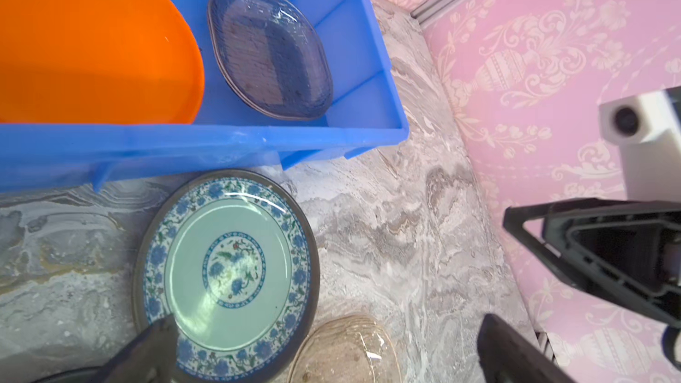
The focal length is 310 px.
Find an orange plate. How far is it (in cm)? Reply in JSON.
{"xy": [33, 31], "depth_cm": 19.1}
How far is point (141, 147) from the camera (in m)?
0.139
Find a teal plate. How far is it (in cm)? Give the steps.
Pixel: (227, 260)
Opposite edges: (169, 199), (286, 364)
Span in pixels = √((286 - 169)² + (364 - 199)²) = 202 px
True span ≈ 14.7 cm
Distance from the camera = focal length × true span / span in pixels = 310 × 14.7 / 202 = 22.6 cm
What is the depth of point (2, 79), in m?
0.172
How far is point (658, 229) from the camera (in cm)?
18.6
